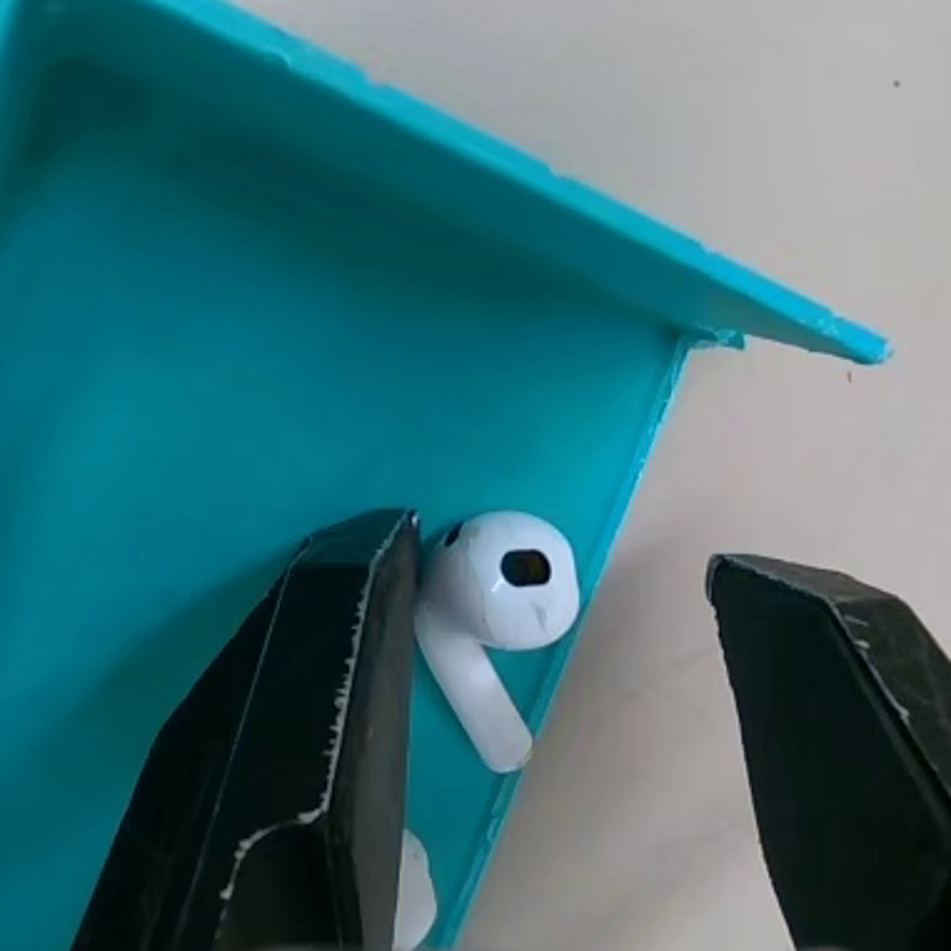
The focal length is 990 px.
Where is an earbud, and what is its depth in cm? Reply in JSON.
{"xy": [500, 587], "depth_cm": 10.0}
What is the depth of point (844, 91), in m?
0.120
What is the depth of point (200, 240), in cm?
8.7
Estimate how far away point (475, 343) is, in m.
0.104
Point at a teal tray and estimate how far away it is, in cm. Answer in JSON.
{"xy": [223, 300], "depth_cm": 9.0}
